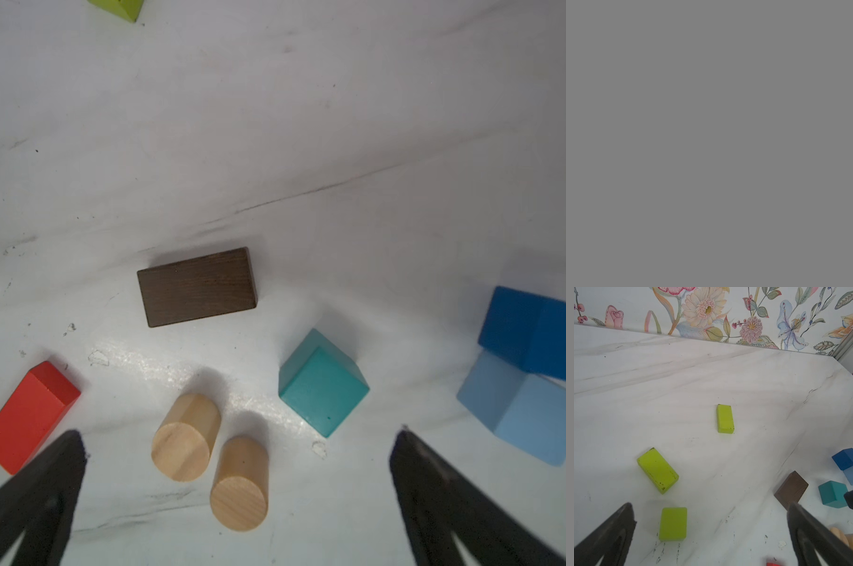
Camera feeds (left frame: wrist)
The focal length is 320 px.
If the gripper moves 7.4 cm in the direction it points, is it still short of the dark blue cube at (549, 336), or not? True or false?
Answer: False.
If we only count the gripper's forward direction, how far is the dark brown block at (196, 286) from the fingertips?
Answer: I'd say 8.2 cm.
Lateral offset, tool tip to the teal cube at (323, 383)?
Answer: Should be 4.1 cm right.
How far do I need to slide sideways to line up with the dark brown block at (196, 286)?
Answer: Close to 1.9 cm left.
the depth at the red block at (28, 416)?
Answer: Roughly 18.6 cm.
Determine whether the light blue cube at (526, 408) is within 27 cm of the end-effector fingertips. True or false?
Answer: True.
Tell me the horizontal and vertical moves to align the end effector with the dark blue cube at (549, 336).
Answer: 13.0 cm right and 0.6 cm up should do it.
